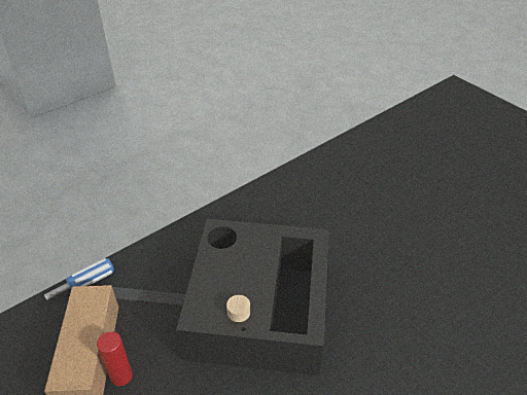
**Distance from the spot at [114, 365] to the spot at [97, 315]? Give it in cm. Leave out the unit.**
8.2

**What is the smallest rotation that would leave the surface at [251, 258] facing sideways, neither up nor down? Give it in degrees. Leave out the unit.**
90

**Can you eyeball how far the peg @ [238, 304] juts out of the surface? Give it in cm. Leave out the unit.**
1.8

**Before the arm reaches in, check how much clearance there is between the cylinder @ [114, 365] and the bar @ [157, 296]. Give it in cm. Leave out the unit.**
10.5

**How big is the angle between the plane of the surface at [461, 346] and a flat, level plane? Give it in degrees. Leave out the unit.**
0

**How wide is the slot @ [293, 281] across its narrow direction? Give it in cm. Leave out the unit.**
4.8

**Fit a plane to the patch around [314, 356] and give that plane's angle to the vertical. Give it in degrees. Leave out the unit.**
0

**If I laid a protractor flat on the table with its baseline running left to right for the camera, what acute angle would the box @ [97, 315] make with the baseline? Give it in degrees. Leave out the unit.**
87

